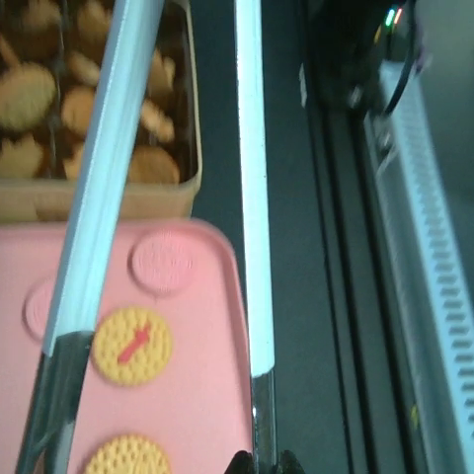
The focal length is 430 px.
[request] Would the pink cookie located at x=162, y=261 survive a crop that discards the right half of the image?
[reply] yes
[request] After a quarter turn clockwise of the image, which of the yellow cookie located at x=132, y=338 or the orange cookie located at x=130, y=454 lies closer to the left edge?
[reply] the orange cookie
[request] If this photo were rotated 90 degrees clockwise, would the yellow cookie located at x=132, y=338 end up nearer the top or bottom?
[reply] top
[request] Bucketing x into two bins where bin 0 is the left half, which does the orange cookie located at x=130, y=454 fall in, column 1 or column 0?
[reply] column 0
